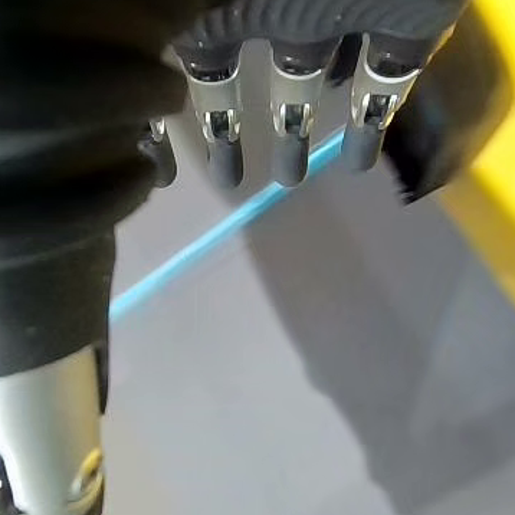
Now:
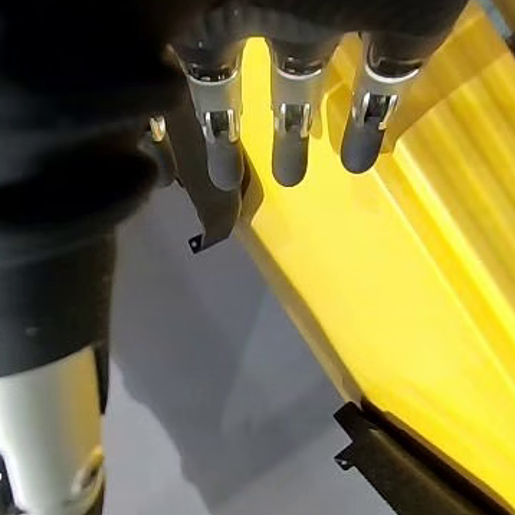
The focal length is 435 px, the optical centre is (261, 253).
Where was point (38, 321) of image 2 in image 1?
on the gripper
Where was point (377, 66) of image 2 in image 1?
on the gripper
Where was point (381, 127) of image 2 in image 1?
on the gripper
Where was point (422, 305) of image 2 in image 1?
out of view
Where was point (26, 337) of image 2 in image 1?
on the gripper
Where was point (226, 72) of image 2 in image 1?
on the gripper
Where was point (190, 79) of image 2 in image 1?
on the gripper
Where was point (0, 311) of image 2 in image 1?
on the gripper
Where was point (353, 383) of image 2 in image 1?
out of view
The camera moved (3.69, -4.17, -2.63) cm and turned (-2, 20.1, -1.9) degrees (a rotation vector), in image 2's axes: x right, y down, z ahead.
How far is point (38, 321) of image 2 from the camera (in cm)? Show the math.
Match in image 1: it moves with the camera, so can't triangulate
Depth by eye ≈ 6.2 cm
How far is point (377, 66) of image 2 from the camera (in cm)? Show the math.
Match in image 1: it moves with the camera, so can't triangulate
Depth by eye ≈ 10.8 cm
